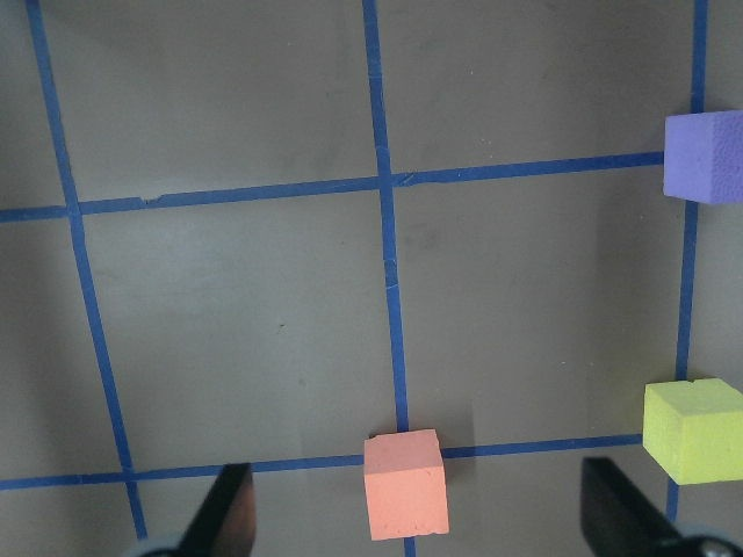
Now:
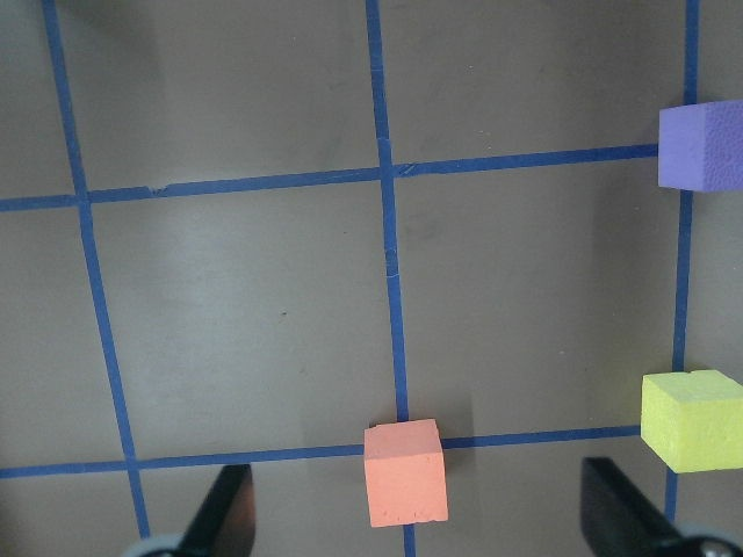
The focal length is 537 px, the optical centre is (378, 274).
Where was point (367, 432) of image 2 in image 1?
[367, 442]
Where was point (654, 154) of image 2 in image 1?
[659, 163]
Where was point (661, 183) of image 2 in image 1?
[666, 193]
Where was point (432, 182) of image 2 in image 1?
[432, 191]
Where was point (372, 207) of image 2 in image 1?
[370, 216]
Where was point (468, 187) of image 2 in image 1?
[469, 196]
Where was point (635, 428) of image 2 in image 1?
[637, 437]
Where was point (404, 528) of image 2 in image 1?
[405, 541]
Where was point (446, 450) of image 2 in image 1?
[446, 460]
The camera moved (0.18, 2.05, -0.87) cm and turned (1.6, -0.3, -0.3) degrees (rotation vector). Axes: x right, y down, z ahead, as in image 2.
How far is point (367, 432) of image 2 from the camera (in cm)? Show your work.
In image 1: (367, 442)
Lens distortion: small
Without the rotation = (367, 442) rotated by (-1.6, 0.3, 0.3) degrees = (369, 459)
Shift in y = 459 - 432 = 27 px
Pixels from centre = 459 - 274 = 185 px
Depth = (focal length * move down - pixels from centre * move ahead) / shift = (537 * 2.05 - 185 * (-0.87)) / 27 = (1100.85 - (-160.95)) / 27 = 1261.8 / 27 = 46.7 cm
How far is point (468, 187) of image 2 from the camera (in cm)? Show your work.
In image 1: (469, 196)
Lens distortion: small
Without the rotation = (469, 196) rotated by (-1.6, 0.3, 0.3) degrees = (472, 212)
Shift in y = 212 - 187 = 25 px
Pixels from centre = 212 - 274 = -62 px
Depth = (focal length * move down - pixels from centre * move ahead) / shift = (537 * 2.05 - (-62) * (-0.87)) / 25 = (1100.85 - 53.94) / 25 = 1046.91 / 25 = 41.9 cm
